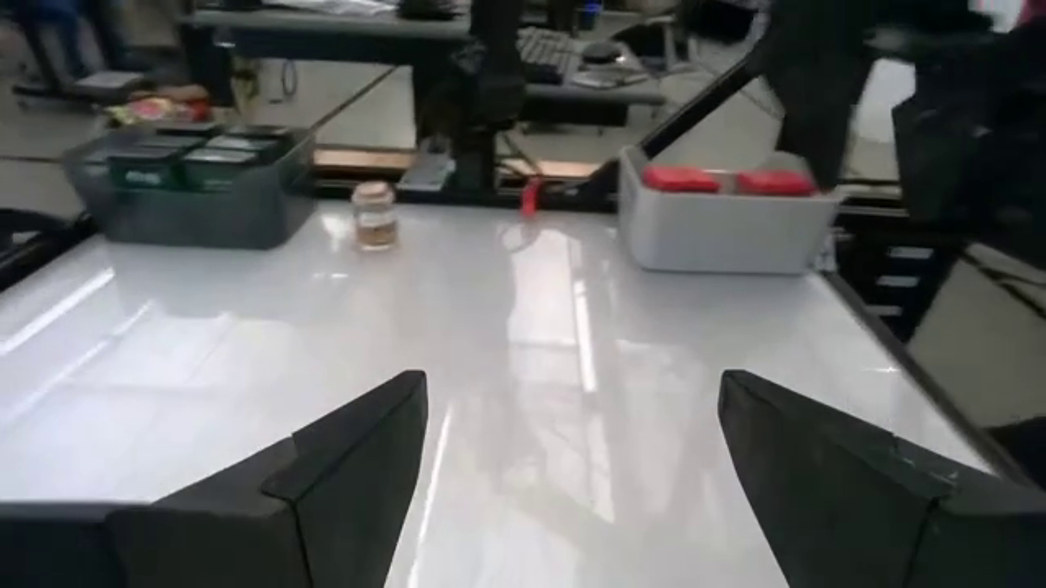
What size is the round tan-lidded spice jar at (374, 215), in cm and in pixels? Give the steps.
True size ≈ 6.4 cm
Edges: (372, 181), (376, 248)
Size in the image = √((376 - 372)² + (248 - 181)²) = 67 px
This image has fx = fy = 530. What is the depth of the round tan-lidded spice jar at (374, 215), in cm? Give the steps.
Depth = focal length · true size / size in the image = 530 · 6.4 / 67 = 50.6 cm
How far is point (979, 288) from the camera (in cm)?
236.6
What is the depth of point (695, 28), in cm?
24.9
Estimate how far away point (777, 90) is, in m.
0.245
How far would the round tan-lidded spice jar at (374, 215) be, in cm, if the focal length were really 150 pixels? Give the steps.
Depth = focal length · true size / size in the image = 150 · 6.4 / 67 = 14.3 cm
